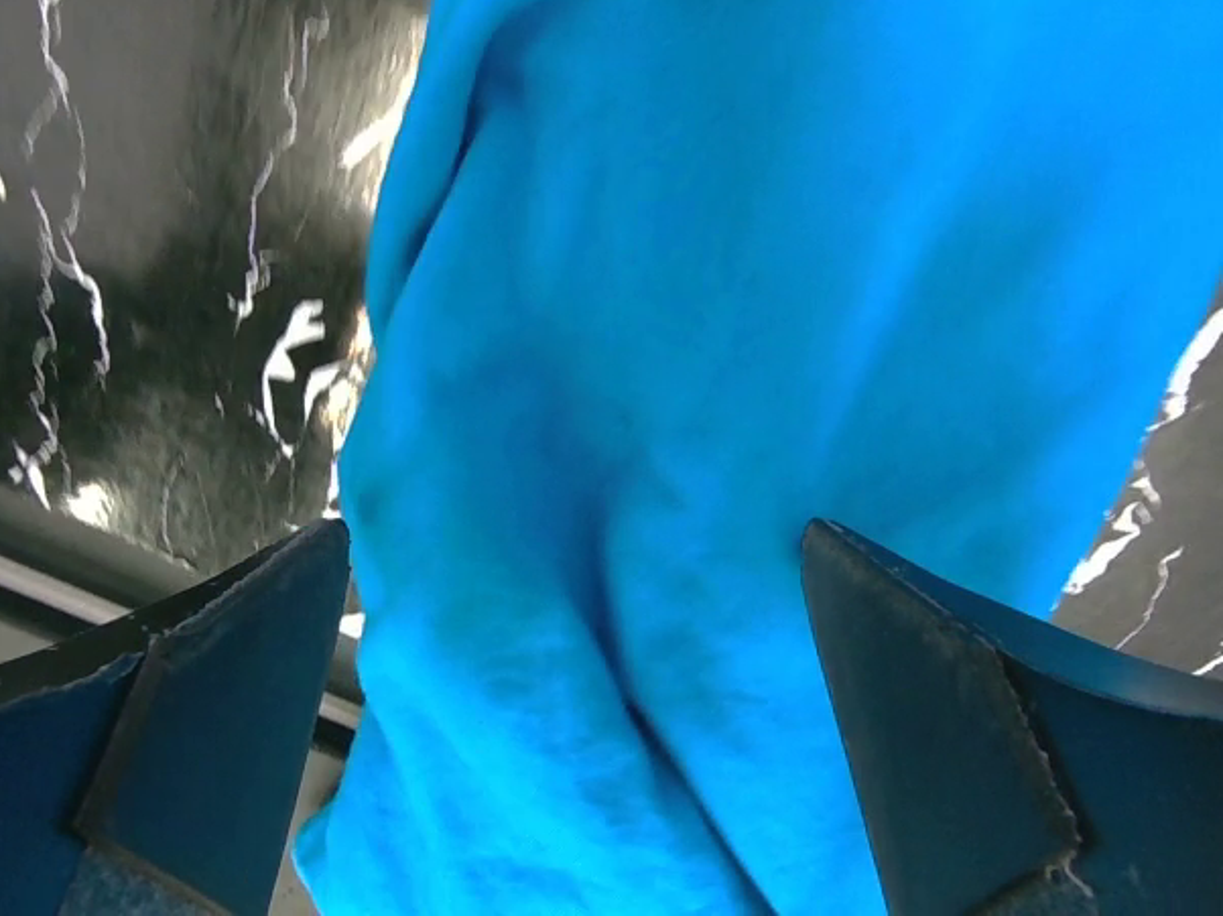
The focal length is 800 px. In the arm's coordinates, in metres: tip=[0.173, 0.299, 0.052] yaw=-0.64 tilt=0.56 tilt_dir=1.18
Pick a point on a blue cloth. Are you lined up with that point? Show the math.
Blue cloth: at (764, 236)
Where the gripper would land: (572, 537)
Gap right in the picture ~ 0.032 m
Gap up in the picture ~ 0.055 m
Picture right, in the arm's axes = (cos(yaw), sin(yaw)) = (cos(-0.64), sin(-0.64)) = (0.802, -0.597)
Picture up, in the arm's axes = (-sin(yaw), cos(yaw)) = (0.597, 0.802)
Move = gap right * picture right + gap up * picture up = 0.032 * (0.802, -0.597) + 0.055 * (0.597, 0.802) = (0.058, 0.025) m
Goal = tip + move = (0.173, 0.299) + (0.058, 0.025) = (0.231, 0.324) m
Distance to move = sqrt(0.058**2 + 0.025**2) = 0.063 m
Lined up (within 0.02 m)? 0.063 >= 0.02, so no
